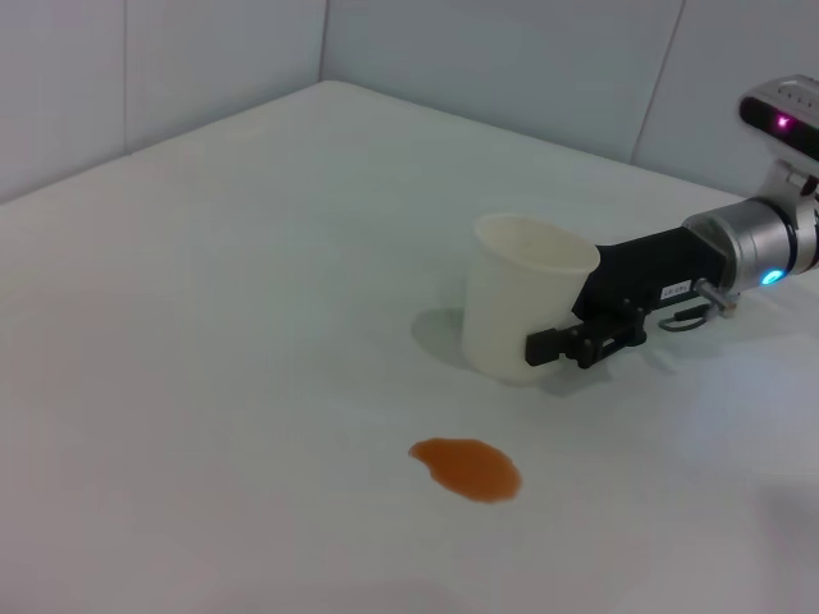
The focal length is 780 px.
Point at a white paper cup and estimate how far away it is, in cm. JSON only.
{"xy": [532, 267], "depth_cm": 41.0}
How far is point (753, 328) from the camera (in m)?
0.579
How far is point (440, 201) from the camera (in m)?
0.676
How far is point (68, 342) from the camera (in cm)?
40.3
